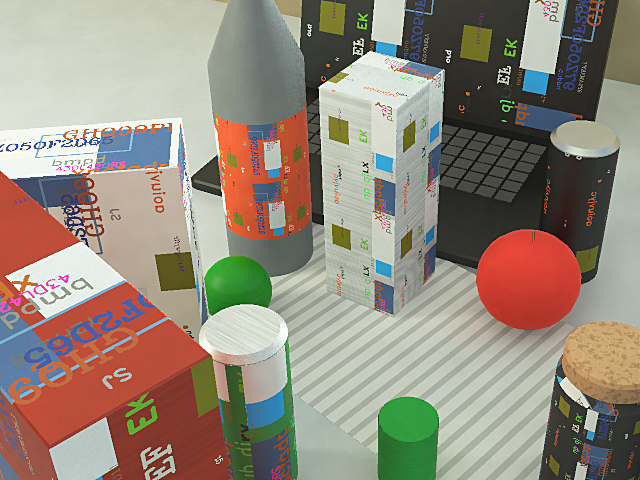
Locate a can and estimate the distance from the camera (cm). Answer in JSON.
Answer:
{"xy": [579, 189], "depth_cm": 71.6}

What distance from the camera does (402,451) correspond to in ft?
1.908

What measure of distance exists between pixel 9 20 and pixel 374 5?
579 mm

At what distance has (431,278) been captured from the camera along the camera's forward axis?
79.3 cm

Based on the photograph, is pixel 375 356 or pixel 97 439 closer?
pixel 97 439

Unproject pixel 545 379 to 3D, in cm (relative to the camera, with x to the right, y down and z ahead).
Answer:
(16.9, 10.4, 69.1)

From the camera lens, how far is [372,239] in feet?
2.360

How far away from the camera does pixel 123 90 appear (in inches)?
43.40

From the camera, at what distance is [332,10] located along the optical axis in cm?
101.5

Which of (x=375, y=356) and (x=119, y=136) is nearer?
(x=119, y=136)

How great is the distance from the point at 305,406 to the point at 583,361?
230 millimetres

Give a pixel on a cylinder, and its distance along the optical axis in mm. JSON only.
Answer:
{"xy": [407, 440], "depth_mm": 576}

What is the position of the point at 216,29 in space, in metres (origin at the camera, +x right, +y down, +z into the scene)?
(-0.139, -0.282, 1.239)

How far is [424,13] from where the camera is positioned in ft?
3.167

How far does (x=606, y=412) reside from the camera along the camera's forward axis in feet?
1.688

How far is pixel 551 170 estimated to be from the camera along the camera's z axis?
0.726 meters

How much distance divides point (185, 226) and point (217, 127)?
0.162 metres

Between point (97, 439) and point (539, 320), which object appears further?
point (539, 320)

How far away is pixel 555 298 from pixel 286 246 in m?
0.229
